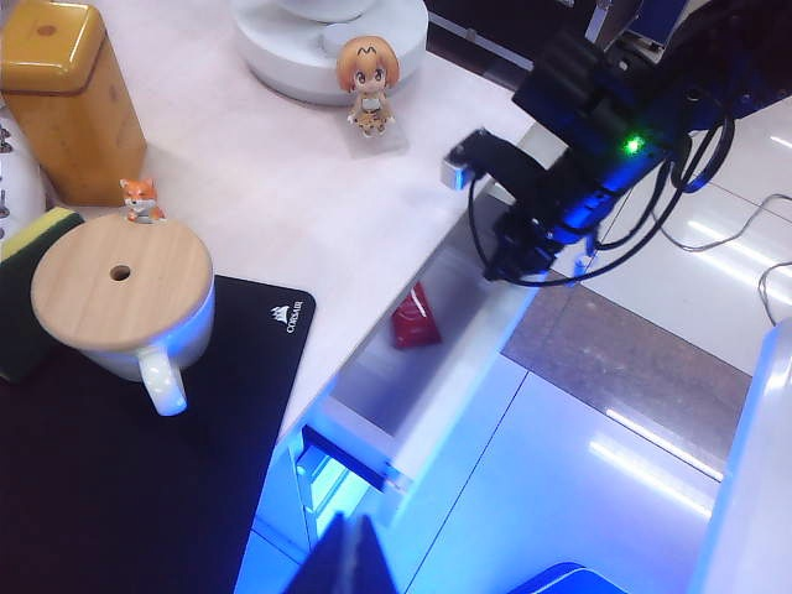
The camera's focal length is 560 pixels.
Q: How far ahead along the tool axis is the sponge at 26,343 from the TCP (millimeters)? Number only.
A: 251
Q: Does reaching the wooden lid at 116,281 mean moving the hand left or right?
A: left
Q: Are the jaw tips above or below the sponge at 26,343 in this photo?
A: Below.
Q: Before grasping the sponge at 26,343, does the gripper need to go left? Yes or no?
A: Yes.
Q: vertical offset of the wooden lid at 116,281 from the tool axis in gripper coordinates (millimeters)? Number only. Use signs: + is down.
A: 80
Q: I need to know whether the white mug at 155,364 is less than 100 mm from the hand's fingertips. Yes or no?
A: No.
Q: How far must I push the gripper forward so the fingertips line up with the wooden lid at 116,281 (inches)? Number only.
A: 9.6
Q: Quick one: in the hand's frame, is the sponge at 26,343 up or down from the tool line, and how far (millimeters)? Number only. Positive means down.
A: 131
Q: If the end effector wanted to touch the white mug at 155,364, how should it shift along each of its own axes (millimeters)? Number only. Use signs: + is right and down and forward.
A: (-142, 117, 207)
